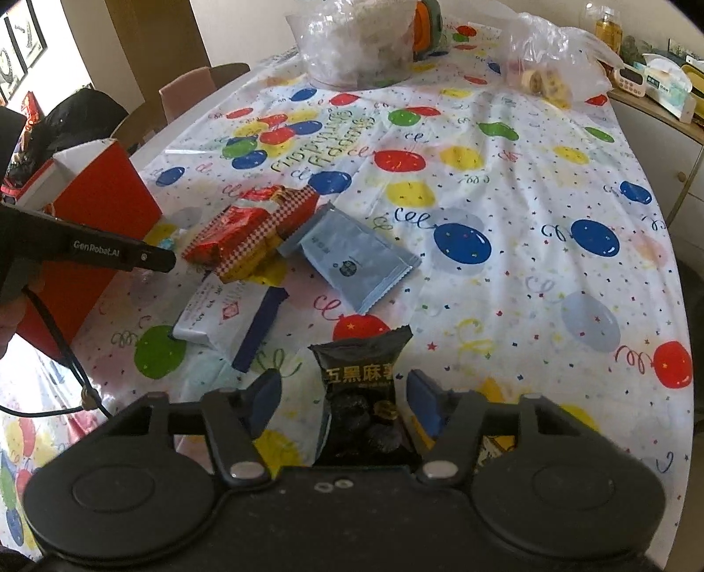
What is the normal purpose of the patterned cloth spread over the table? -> It is normally used to cover and protect a table while decorating it.
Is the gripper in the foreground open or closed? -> The gripper is open.
Estimate the distance from the camera to the red pack at pixel (247, 229). A rough figure will do. -> 20 centimetres.
Which sits closer to the camera, the surface at (467, 167) or the blue packet at pixel (357, 260), in this frame? -> The blue packet at pixel (357, 260).
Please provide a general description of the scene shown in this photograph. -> The photograph shows a table covered with a white cloth printed with colourful balloons, on which several packets and a red box have been placed. A black gripper is visible in the foreground, and another black device appears at the left edge. Plastic bags rest at the far end of the table, with chairs and a cabinet nearby.
Which lies at a shorter distance from the camera: the surface at (529, 280) or the black sesame snack packet at pixel (361, 396)? -> The black sesame snack packet at pixel (361, 396).
